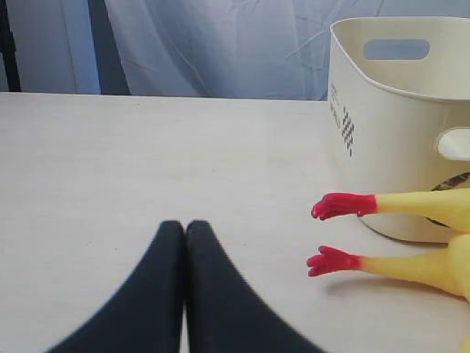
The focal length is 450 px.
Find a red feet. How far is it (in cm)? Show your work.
Position in the image: (341, 205)
Edge pixels: (342, 192), (345, 215)
Span in pixels = √((345 - 342)² + (215 - 192)²) = 23 px
True span ≈ 1.7 cm
Depth = focal length × true span / span in pixels = 450 × 1.7 / 23 = 33.3 cm
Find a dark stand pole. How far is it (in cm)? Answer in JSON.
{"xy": [1, 16], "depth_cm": 78.9}
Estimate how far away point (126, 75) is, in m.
1.013
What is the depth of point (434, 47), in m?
0.527
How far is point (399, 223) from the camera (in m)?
0.384
